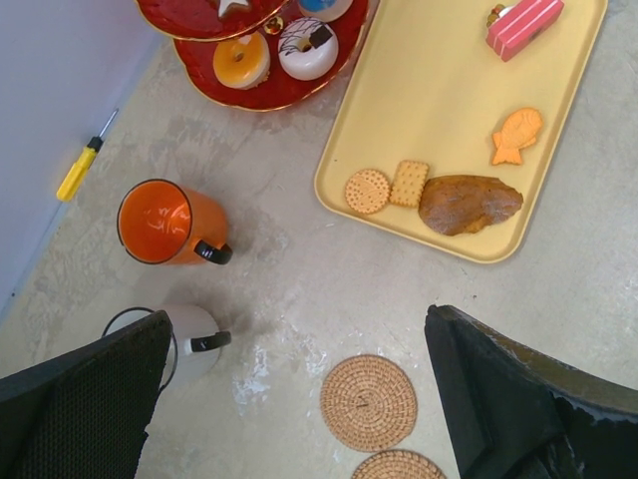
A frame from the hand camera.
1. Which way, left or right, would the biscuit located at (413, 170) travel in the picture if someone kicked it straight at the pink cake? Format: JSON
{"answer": "right"}
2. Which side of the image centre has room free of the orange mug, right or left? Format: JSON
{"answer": "right"}
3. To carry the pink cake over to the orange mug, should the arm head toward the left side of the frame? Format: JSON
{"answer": "yes"}
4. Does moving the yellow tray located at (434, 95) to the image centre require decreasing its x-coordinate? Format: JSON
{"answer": "yes"}
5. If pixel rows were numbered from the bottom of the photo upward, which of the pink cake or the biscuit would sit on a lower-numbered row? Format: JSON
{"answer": "the biscuit"}
